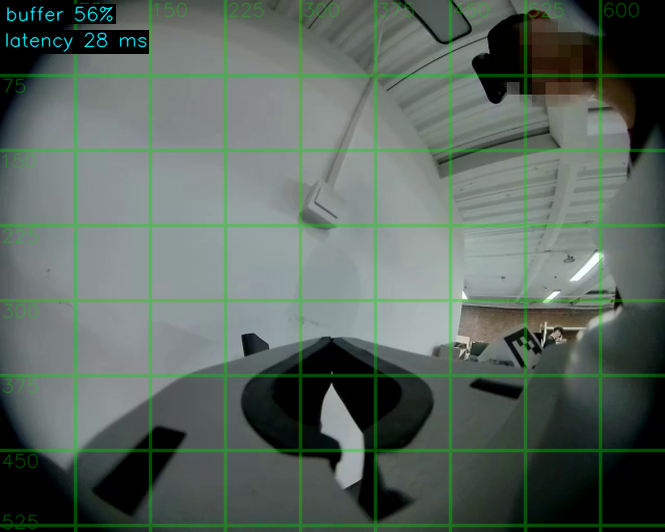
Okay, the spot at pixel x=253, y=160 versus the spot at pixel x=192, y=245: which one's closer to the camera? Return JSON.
{"answer": "spot at pixel x=192, y=245"}

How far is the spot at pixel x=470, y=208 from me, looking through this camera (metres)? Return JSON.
{"answer_m": 1.657}

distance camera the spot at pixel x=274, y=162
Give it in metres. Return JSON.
{"answer_m": 0.315}

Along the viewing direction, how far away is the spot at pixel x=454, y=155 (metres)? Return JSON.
{"answer_m": 1.151}

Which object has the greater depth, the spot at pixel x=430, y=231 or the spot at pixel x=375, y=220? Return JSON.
{"answer": "spot at pixel x=430, y=231"}

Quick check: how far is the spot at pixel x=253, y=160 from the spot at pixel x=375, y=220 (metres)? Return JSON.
{"answer_m": 0.410}

